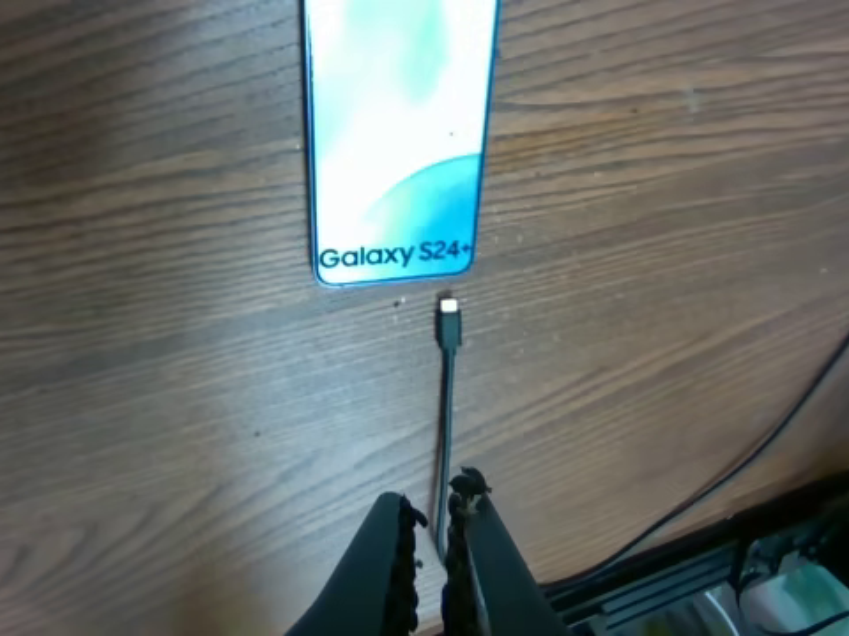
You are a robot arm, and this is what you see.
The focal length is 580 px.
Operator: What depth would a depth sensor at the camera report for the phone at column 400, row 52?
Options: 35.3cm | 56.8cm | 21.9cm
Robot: 21.9cm
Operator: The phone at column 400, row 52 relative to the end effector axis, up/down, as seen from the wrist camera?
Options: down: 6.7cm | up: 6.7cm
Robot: up: 6.7cm
